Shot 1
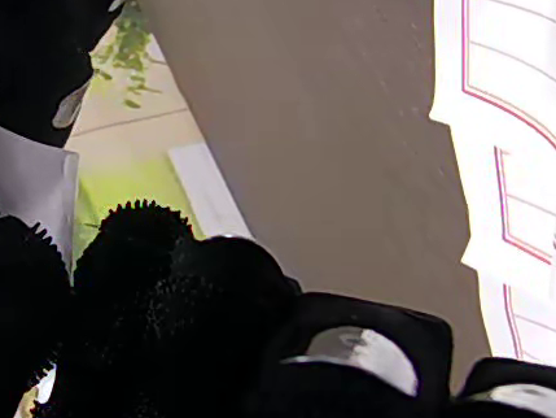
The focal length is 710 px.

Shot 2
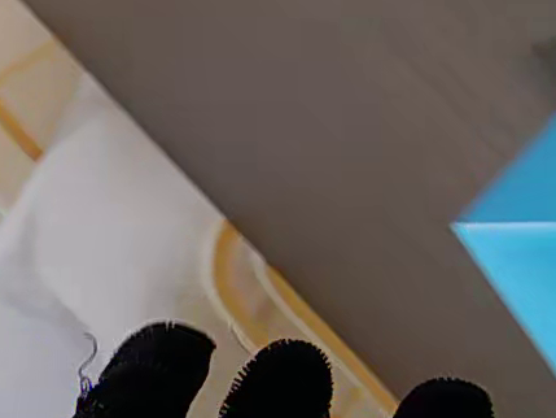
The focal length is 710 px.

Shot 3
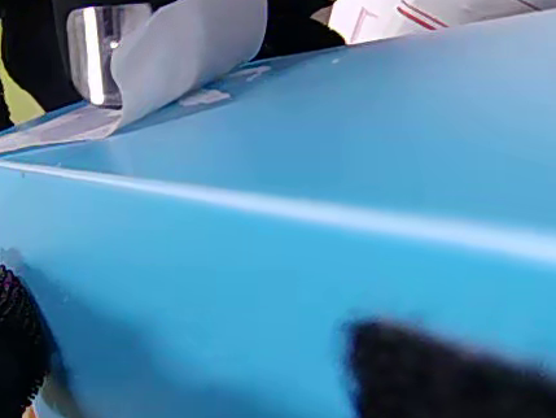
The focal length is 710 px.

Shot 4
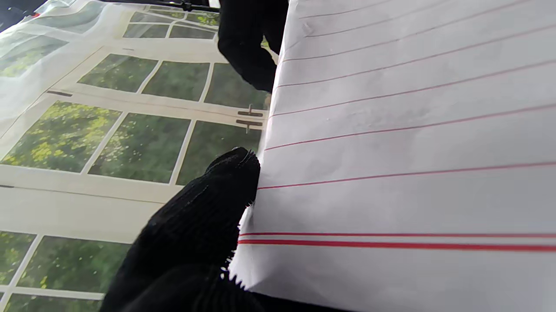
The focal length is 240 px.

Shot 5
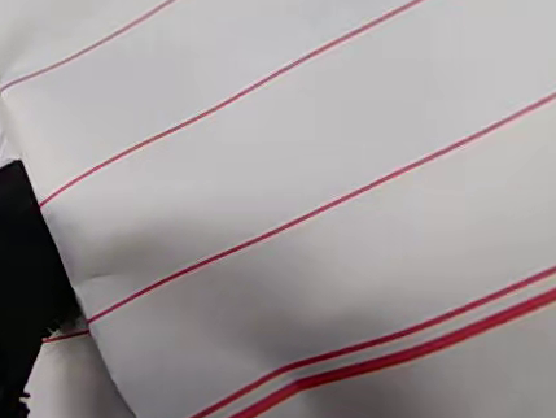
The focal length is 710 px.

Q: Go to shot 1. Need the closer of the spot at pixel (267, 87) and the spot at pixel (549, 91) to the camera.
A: Measured from the camera, the closer of the spot at pixel (267, 87) and the spot at pixel (549, 91) is the spot at pixel (549, 91).
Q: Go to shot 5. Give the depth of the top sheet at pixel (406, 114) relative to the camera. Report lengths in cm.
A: The top sheet at pixel (406, 114) sits 10.9 cm from the camera.
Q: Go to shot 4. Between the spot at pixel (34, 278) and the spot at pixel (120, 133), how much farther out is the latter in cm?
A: Measured from the camera, the spot at pixel (120, 133) sits behind the spot at pixel (34, 278) by 19.8 cm.
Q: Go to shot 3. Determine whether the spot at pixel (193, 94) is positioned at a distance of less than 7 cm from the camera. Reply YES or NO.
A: NO
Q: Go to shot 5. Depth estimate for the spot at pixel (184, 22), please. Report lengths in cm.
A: Measured from the camera, the spot at pixel (184, 22) is 11.2 cm away.
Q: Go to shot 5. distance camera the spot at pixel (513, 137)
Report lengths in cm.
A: Judging by eye, the spot at pixel (513, 137) is 10.8 cm from the camera.
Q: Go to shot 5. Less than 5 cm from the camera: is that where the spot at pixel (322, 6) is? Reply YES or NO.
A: NO
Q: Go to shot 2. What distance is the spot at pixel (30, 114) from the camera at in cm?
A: The spot at pixel (30, 114) lies at roughly 44.4 cm from the camera.
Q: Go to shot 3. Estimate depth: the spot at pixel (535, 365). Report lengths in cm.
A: The distance from the camera to the spot at pixel (535, 365) is 4.6 cm.
